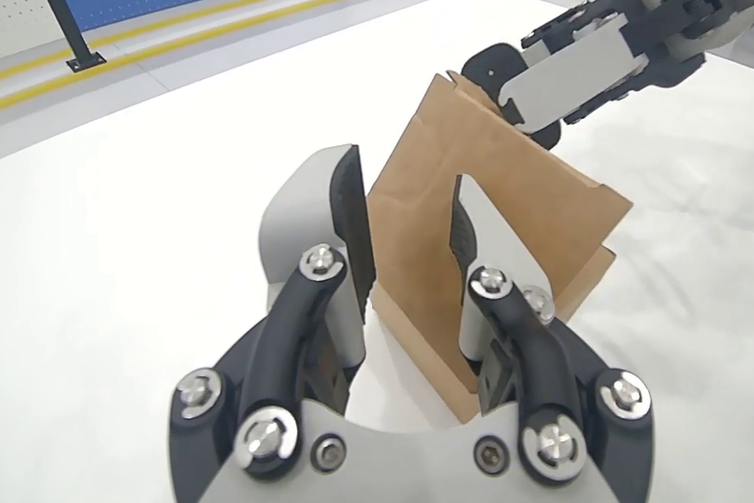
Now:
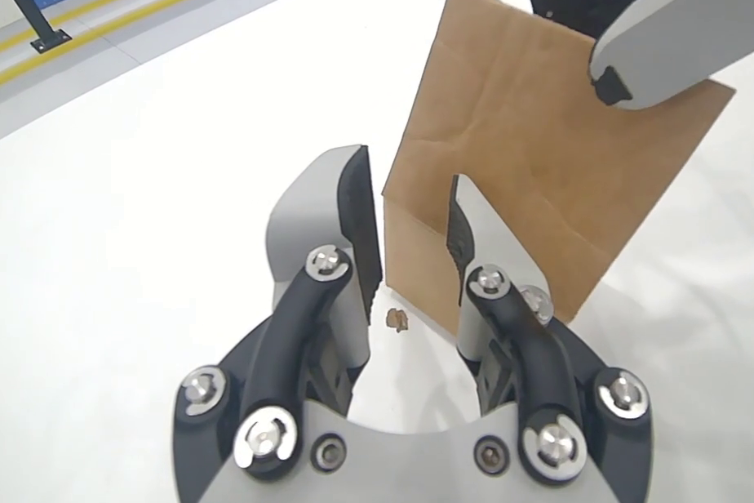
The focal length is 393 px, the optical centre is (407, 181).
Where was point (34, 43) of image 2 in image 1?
[70, 62]
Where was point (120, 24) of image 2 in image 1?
[153, 53]
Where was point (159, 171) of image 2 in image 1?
[201, 173]
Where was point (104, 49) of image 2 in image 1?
[135, 73]
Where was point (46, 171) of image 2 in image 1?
[97, 164]
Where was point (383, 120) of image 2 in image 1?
hidden
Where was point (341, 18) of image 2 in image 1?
[372, 57]
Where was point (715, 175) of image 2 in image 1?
[707, 214]
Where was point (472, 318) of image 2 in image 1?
on the gripper
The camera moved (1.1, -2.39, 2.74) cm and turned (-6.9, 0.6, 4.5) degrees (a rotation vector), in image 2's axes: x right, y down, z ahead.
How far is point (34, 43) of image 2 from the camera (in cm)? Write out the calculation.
Same point in image 1: (70, 62)
Lens distortion: too large to triangulate
Depth ≈ 159.0 cm
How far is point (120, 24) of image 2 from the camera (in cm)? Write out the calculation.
Same point in image 1: (153, 53)
Lens distortion: too large to triangulate
Depth ≈ 172.6 cm
